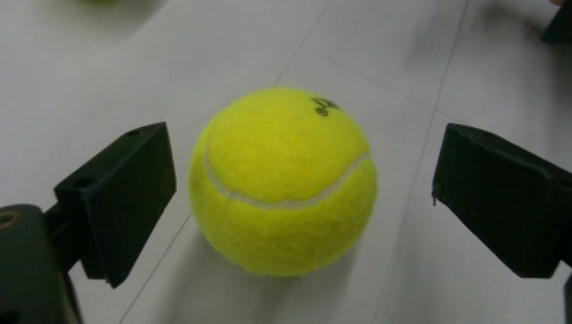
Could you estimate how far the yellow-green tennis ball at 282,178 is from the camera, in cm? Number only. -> 7.8
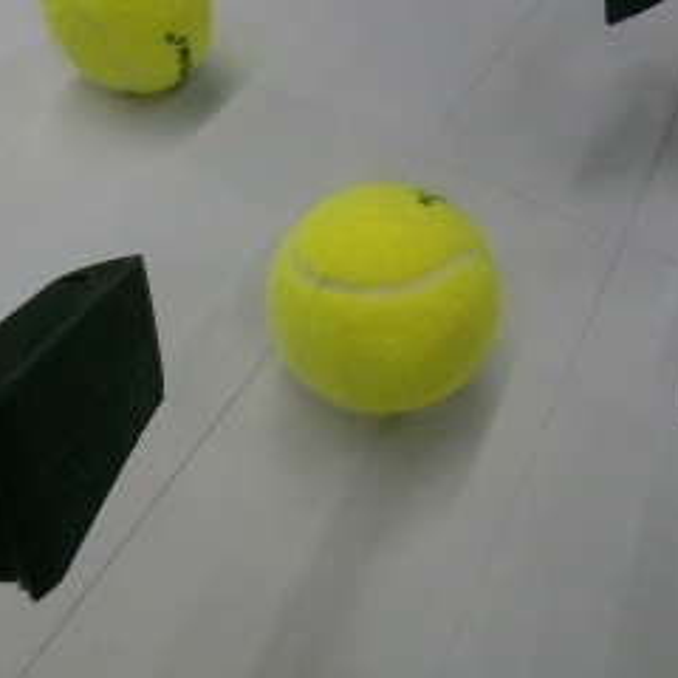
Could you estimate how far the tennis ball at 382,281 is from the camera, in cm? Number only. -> 15.1
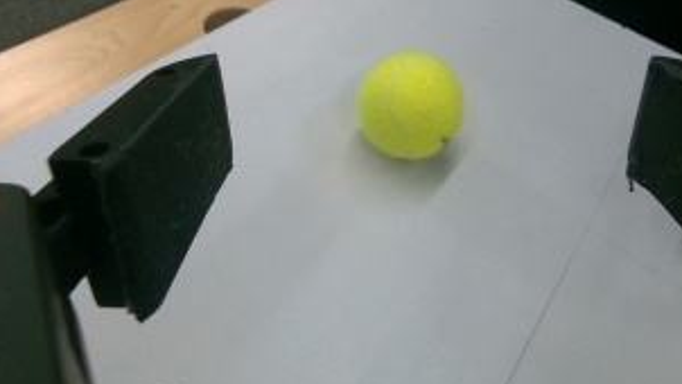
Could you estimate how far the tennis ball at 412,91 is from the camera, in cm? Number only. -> 28.0
